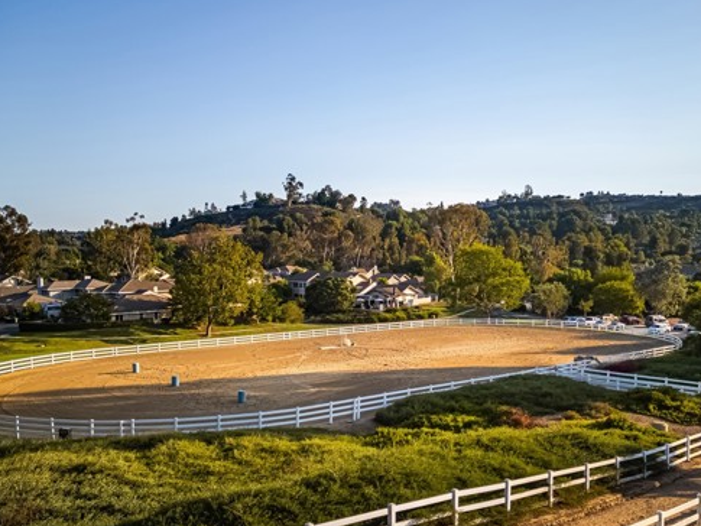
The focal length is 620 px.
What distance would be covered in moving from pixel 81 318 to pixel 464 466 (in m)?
56.3

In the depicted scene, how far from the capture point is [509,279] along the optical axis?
7385 cm

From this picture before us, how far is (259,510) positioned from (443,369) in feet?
99.4

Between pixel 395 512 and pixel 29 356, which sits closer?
pixel 395 512

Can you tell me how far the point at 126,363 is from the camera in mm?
42089

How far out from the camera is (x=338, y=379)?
35810mm

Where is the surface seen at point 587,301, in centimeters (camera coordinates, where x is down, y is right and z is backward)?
(490, 3021, -7717)

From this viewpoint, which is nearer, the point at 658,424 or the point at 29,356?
the point at 658,424

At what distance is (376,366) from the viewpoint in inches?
1608

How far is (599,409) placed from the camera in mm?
23304

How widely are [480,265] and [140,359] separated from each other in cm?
4265

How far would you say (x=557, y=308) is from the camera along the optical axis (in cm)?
7532

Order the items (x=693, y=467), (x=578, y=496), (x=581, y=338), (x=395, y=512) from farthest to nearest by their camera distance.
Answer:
(x=581, y=338) > (x=693, y=467) > (x=578, y=496) > (x=395, y=512)

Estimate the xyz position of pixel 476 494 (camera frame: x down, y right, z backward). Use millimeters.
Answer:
(4622, 2503, -12002)

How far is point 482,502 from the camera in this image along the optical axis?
37.9ft

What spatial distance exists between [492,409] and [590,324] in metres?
44.7

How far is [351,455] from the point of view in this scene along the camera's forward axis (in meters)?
15.8

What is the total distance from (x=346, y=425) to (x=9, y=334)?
153 feet

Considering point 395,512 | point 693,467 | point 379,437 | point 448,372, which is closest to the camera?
point 395,512

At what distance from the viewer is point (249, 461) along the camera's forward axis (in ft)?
51.7

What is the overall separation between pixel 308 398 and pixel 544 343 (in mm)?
29619

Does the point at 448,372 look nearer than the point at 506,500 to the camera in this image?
No

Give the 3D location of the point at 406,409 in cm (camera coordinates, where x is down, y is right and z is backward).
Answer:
(555, 214, -2307)
